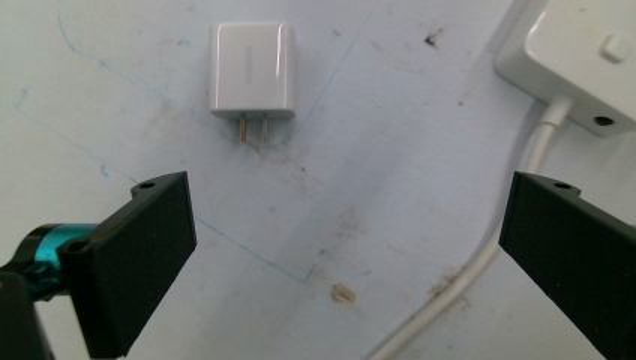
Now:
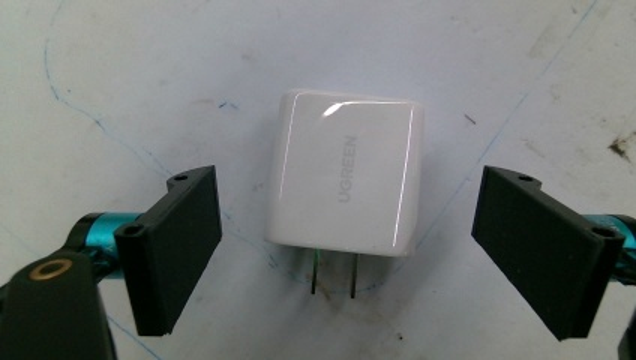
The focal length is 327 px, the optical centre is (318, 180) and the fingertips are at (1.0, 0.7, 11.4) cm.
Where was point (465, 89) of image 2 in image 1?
[332, 13]
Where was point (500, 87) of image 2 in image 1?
[354, 10]
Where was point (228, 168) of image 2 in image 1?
[189, 82]
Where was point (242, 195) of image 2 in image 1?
[199, 98]
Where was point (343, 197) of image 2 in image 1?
[248, 80]
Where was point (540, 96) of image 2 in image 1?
[380, 12]
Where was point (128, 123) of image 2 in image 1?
[121, 61]
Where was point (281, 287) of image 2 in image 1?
[230, 149]
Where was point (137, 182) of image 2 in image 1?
[134, 97]
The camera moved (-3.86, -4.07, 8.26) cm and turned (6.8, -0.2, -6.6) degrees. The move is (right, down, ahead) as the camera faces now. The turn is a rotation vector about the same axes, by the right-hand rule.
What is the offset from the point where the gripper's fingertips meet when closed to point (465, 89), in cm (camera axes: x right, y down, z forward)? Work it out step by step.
Match in image 1: (332, 13)
Lens distortion: small
Corrected for the turn = (332, 13) rotated by (-6.8, 0.2, 6.6) degrees = (348, 62)
Shift in x = 348 - 465 = -117 px
Pixels from centre = 348 - 318 = 30 px
Depth = (focal length * move right - pixels from centre * move ahead) / shift = (327 * (-3.86) - 30 * 8.26) / (-117) = (-1262.22 - 247.8) / (-117) = -1510.02 / (-117) = 12.9 cm
Right of the camera = (x - centre x) * depth / focal length = (465 - 318) * 12.9 / 327 = 5.8 cm
Down from the camera = (y - centre y) * depth / focal length = (89 - 180) * 12.9 / 327 = -3.6 cm
From the fingertips = (right, down, depth) - fingertips = (5.8, -3.6, 12.9) - (1.0, 0.7, 11.4) = (4.8, -4.3, 1.5) cm
If I closed now, would that point be between the fingertips? no
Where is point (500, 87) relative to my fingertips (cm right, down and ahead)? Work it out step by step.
Match in image 1: (354, 10)
Lens distortion: small
Corrected for the turn = (354, 10) rotated by (-6.8, 0.2, 6.6) degrees = (369, 61)
Shift in x = 369 - 500 = -131 px
Pixels from centre = 369 - 318 = 51 px
Depth = (focal length * move right - pixels from centre * move ahead) / shift = (327 * (-3.86) - 51 * 8.26) / (-131) = (-1262.22 - 421.26) / (-131) = -1683.48 / (-131) = 12.9 cm
Right of the camera = (x - centre x) * depth / focal length = (500 - 318) * 12.9 / 327 = 7.2 cm
Down from the camera = (y - centre y) * depth / focal length = (87 - 180) * 12.9 / 327 = -3.7 cm
From the fingertips = (right, down, depth) - fingertips = (7.2, -3.7, 12.9) - (1.0, 0.7, 11.4) = (6.2, -4.4, 1.5) cm
If I closed now, would that point be between the fingertips? no
